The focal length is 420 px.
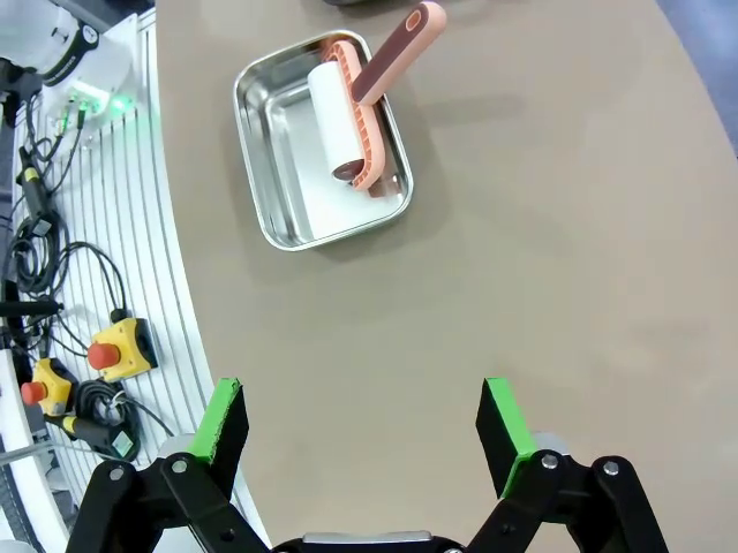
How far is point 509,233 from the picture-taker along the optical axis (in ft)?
1.132

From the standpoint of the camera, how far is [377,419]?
0.360 meters

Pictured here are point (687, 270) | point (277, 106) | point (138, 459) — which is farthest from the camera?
point (138, 459)

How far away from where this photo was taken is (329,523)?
0.365m

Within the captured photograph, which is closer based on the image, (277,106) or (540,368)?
(540,368)

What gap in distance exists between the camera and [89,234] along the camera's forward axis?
1.993ft

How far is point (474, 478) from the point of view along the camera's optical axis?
1.125 feet

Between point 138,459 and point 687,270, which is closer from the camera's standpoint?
point 687,270

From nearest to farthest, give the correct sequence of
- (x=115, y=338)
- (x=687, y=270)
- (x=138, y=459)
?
(x=687, y=270) < (x=115, y=338) < (x=138, y=459)

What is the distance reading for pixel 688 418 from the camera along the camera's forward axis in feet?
1.001

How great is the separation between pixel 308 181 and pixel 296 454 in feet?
0.849

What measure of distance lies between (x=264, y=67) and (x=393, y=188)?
6.52 inches

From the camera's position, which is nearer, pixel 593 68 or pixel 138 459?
pixel 593 68

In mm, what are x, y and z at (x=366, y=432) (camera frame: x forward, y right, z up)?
(362, -4, -134)

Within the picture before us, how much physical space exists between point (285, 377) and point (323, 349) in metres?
0.046

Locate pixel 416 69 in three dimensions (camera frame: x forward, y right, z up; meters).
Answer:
(0.364, 0.044, 0.207)

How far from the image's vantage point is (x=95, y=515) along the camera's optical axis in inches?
2.75

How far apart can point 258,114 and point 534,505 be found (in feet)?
1.287

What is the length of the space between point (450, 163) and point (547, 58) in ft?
0.501

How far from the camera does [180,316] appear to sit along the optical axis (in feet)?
1.856

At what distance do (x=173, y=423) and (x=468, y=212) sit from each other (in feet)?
1.703

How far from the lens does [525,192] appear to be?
0.343 meters

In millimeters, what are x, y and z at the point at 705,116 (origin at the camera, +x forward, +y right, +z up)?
(307, 348, 174)
